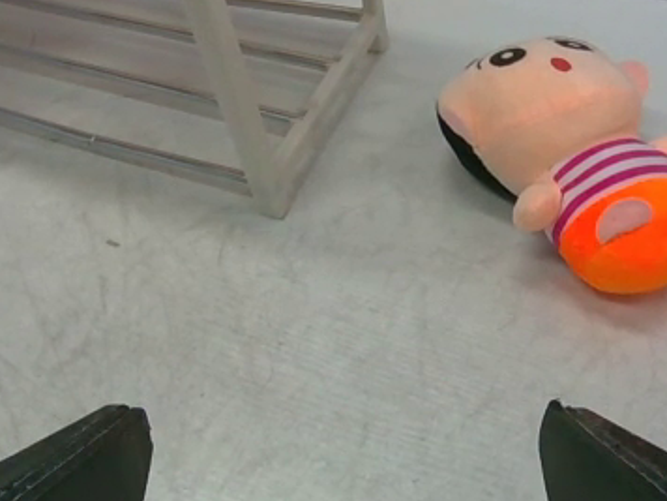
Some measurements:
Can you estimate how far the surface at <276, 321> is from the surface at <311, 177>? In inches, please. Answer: 5 inches.
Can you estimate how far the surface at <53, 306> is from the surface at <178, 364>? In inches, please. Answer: 4 inches.
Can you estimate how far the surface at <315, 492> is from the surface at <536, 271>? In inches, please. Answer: 7 inches.
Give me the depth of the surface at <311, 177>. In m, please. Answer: 0.51 meters.
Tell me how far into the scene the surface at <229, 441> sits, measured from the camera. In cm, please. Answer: 40 centimeters.
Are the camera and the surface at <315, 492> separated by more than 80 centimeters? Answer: No.
